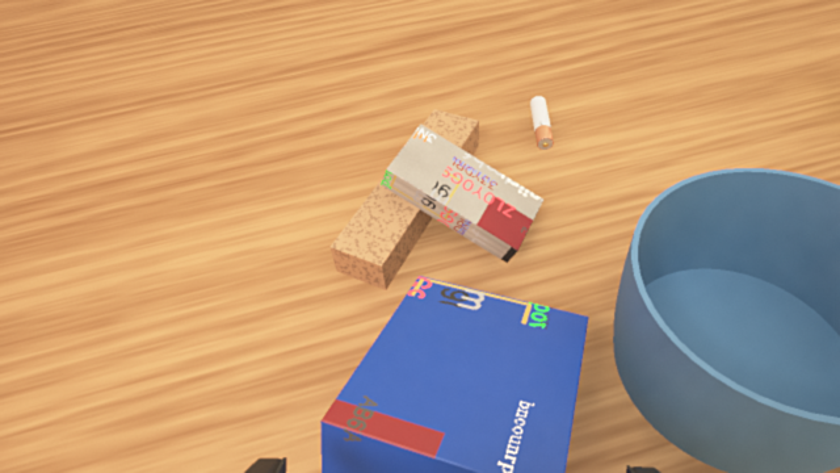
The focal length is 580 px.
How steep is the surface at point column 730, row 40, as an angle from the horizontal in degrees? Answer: 0
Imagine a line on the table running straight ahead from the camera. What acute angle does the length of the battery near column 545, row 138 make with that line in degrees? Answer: 5
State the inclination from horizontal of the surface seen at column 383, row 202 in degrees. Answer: 0
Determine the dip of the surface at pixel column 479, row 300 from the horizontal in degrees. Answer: 22
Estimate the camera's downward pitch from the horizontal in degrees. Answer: 49
